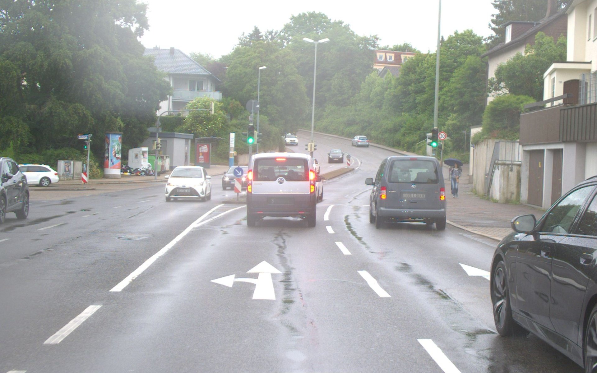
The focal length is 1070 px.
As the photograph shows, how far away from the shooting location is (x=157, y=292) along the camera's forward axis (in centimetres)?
1271

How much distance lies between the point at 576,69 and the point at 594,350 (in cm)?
4263

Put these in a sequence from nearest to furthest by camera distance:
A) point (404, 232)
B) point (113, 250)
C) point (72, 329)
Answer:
point (72, 329), point (113, 250), point (404, 232)

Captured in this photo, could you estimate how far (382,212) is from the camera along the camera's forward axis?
94.8 feet

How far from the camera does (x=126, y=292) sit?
41.6ft

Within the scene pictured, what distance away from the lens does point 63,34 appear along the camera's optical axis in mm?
75231

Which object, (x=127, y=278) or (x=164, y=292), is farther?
(x=127, y=278)

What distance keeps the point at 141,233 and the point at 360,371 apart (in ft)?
52.2

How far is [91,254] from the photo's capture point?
17.9 meters

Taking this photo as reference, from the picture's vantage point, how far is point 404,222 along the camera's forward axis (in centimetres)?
2630

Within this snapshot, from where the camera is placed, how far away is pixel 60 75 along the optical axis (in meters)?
75.1

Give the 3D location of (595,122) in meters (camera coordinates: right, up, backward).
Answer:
(9.10, 1.81, -32.38)

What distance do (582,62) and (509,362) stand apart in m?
38.4

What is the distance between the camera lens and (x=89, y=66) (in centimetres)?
7577

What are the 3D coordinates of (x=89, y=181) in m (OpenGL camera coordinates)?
(-14.27, 0.08, -73.29)

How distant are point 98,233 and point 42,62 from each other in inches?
2066

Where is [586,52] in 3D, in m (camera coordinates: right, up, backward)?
(13.21, 5.92, -48.57)

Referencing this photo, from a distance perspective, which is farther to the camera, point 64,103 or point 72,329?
point 64,103

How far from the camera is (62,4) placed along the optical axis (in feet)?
247

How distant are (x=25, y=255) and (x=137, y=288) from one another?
4.76 meters

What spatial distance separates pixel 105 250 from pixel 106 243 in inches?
63.5

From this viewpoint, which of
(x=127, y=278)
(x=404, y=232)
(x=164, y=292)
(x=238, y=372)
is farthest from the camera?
(x=404, y=232)

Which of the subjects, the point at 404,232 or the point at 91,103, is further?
the point at 91,103
